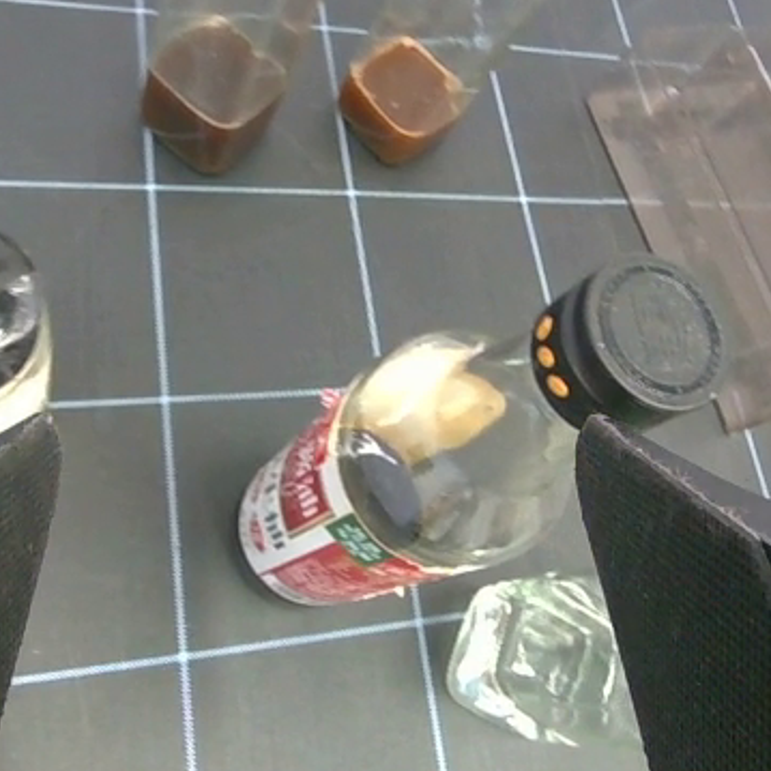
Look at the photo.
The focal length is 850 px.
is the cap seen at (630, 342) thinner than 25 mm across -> Nope
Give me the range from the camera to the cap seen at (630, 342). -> 150 mm
